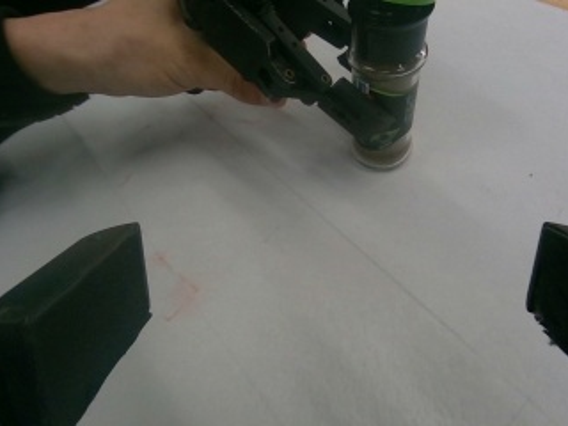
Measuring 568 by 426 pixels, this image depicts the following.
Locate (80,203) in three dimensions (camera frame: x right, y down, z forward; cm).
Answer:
(-14.3, -0.7, 27.8)

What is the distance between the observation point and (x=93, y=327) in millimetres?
70

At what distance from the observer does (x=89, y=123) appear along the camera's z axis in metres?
0.327

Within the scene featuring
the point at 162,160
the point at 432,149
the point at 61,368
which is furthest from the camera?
the point at 162,160

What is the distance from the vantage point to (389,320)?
0.199m

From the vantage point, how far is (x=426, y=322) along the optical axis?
0.641ft

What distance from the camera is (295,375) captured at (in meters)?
0.191

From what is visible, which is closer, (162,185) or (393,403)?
(393,403)

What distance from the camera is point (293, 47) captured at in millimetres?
195

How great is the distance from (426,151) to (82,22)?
0.224 m

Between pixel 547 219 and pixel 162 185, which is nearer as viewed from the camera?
pixel 547 219

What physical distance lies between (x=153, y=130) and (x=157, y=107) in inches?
1.12

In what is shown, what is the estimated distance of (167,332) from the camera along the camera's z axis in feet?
0.702

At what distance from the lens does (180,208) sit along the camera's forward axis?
0.262 meters

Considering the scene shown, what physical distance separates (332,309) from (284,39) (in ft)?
0.466

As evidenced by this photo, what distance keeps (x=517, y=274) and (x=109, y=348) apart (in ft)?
0.670

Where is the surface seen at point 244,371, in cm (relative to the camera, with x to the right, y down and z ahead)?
(-2.0, 8.0, 19.6)

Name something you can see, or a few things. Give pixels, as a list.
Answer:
- small glass jar (382, 87)
